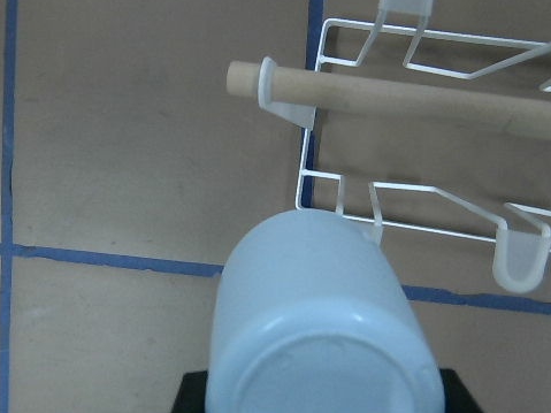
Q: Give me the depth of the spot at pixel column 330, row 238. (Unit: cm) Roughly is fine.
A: 17 centimeters
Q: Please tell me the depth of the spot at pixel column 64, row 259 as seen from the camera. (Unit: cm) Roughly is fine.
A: 42 centimeters
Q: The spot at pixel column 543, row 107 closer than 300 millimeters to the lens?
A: yes
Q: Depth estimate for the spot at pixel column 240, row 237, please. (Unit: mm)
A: 393 millimeters
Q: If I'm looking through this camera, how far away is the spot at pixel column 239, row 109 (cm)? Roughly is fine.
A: 38 centimeters
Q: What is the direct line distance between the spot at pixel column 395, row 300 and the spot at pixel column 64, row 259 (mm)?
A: 346 millimeters
